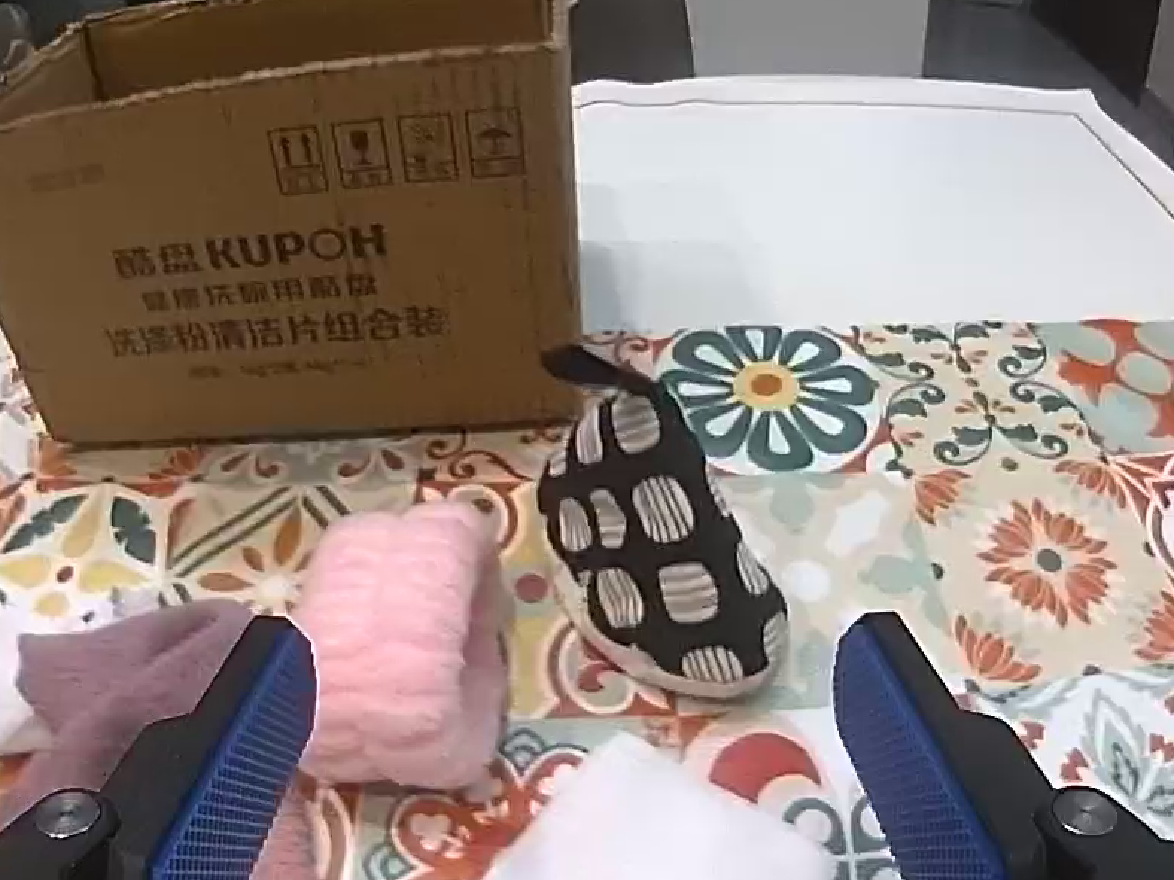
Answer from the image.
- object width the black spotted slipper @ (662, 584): 9.3 cm
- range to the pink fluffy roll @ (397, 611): 22.9 cm
